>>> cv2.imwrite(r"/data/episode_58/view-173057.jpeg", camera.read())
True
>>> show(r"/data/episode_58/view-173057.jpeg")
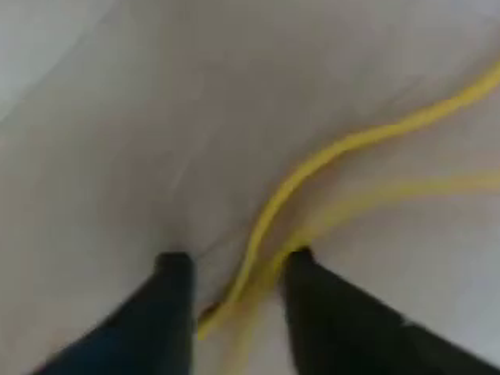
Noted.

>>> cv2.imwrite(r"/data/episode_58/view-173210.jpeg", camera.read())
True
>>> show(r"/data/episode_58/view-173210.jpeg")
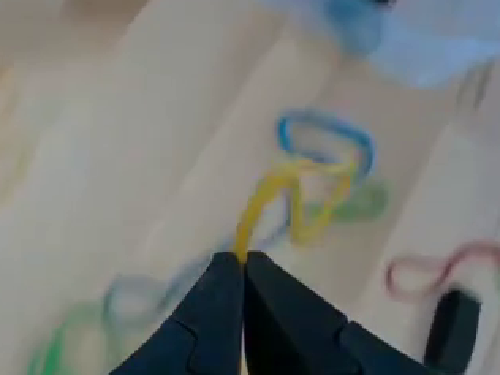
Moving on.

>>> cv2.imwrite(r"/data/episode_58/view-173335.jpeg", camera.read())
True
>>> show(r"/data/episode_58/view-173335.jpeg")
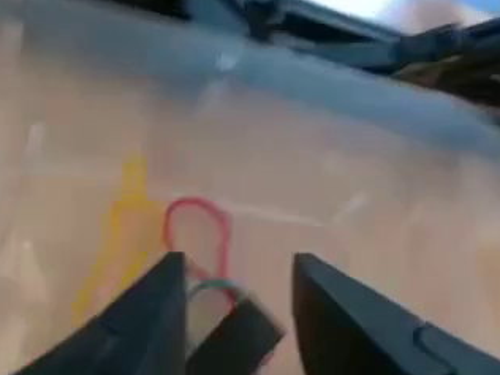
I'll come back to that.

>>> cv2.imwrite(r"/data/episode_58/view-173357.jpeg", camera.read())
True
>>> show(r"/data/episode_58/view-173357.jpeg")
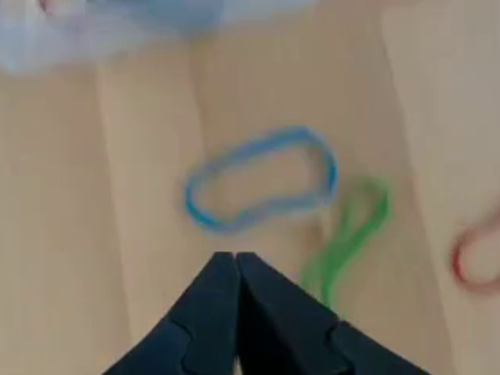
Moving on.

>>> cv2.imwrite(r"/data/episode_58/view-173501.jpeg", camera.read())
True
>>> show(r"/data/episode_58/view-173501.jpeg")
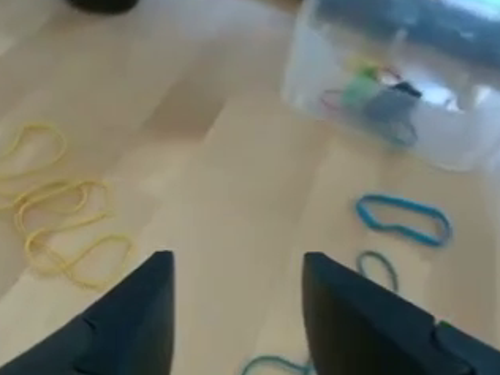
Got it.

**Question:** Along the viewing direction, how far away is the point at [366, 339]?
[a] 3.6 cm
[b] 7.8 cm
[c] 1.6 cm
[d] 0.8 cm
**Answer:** [b]

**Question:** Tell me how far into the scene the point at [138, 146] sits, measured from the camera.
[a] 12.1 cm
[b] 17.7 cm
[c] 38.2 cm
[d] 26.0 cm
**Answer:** [c]

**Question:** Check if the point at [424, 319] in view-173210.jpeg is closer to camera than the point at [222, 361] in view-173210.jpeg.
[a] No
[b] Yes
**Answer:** [a]

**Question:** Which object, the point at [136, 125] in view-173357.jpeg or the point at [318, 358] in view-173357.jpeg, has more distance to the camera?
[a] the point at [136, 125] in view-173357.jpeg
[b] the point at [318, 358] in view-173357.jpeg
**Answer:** [a]

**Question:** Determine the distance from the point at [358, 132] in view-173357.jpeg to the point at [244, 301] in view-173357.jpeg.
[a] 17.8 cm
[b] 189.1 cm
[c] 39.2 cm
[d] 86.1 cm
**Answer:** [a]

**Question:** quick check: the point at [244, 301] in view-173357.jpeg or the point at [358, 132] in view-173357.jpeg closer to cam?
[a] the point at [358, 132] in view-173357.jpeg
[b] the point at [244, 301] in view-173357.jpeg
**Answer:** [b]

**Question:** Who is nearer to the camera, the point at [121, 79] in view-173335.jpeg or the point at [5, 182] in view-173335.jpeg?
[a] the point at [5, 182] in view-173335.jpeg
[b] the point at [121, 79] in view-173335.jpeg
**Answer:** [a]

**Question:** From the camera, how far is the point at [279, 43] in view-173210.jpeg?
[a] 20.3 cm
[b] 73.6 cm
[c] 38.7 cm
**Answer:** [c]

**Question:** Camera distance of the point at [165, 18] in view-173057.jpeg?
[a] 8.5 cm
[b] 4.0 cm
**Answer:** [a]

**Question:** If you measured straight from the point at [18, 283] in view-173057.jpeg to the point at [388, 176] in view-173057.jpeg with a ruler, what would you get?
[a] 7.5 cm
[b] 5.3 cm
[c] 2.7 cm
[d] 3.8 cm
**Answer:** [a]

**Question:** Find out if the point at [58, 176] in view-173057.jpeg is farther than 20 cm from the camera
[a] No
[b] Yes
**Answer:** [a]

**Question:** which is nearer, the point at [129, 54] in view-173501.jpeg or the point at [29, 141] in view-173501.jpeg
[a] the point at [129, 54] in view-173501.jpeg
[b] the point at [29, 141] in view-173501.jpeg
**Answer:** [b]

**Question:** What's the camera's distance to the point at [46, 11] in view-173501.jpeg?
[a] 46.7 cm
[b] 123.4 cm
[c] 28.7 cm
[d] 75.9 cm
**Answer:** [a]

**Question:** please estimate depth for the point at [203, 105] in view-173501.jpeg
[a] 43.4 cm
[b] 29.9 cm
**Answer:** [a]

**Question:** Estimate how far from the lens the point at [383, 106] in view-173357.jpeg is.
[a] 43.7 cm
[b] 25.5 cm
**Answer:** [b]

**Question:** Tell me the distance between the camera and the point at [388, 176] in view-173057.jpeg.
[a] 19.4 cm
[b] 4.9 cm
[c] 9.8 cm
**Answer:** [c]

